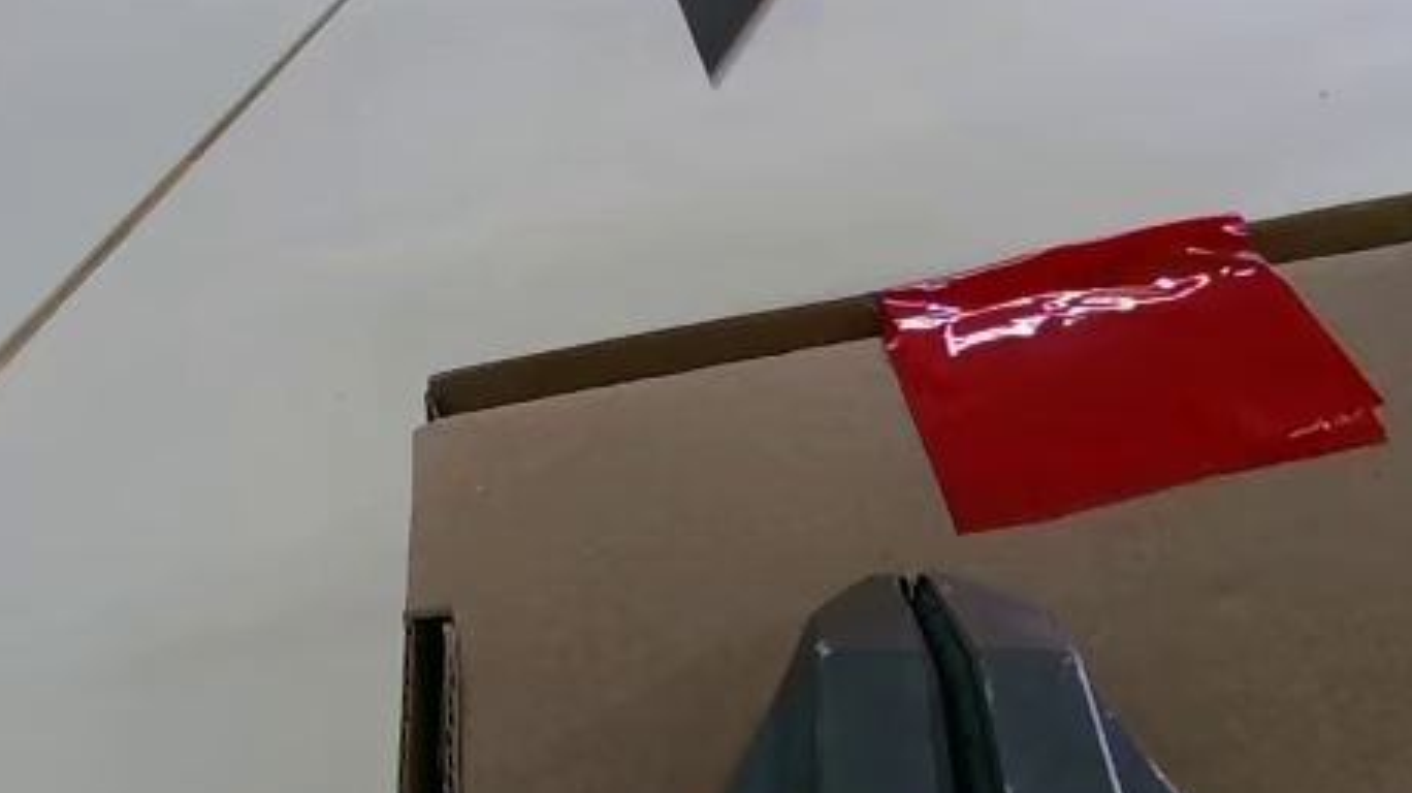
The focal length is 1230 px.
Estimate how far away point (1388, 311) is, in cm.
12.5
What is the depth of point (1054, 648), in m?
0.081
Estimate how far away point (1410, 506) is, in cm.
10.9
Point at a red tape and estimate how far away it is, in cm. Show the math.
Location: (1088, 373)
Opposite edges: (915, 415), (1316, 322)
Apparent size = √((1316 − 915)² + (415 − 322)²) = 412 px
Real size ≈ 4.3 cm
Depth = focal length × real size ÷ apparent size = 1230 × 4.3 ÷ 412 = 12.8 cm
